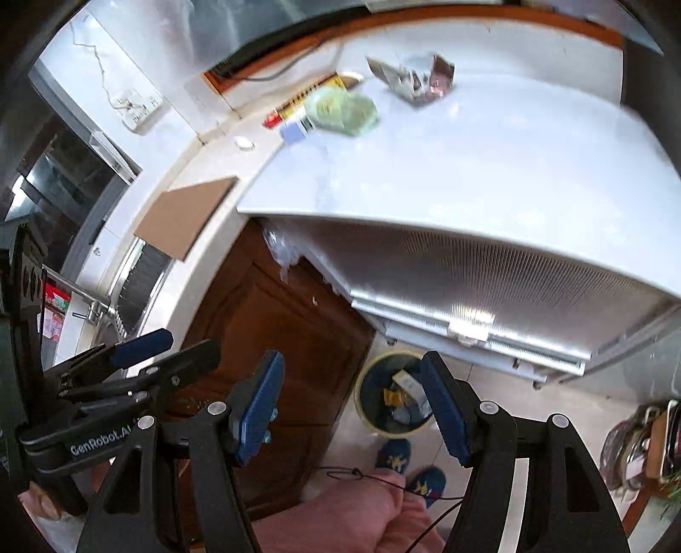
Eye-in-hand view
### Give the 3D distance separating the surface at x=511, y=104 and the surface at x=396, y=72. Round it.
about 18 centimeters

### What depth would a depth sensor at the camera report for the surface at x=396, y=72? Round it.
about 27 centimeters

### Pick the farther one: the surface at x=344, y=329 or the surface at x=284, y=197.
the surface at x=344, y=329

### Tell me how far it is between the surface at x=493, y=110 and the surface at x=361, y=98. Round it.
about 19 centimeters

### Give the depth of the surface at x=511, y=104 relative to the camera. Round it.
about 26 centimeters

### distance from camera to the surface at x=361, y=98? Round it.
about 30 centimeters

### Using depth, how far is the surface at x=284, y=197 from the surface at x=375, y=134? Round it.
about 15 centimeters

